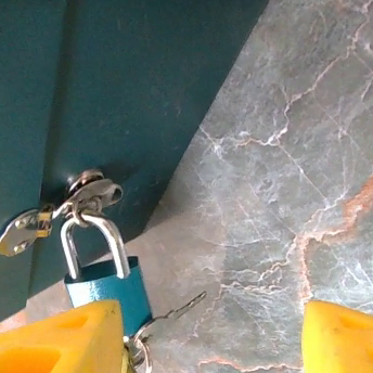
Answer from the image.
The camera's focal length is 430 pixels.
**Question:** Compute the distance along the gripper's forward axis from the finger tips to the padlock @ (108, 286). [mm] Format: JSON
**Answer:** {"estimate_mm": 36}

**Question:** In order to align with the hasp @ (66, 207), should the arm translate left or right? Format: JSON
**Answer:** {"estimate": "left"}

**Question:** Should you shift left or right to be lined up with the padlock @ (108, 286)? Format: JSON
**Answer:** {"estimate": "left"}

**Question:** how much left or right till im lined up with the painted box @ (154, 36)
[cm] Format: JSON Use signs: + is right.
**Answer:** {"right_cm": -1.3}

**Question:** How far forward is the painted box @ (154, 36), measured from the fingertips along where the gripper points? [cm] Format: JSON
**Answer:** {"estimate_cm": 2.4}

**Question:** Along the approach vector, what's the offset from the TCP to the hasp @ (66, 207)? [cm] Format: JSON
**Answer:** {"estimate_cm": 3.7}

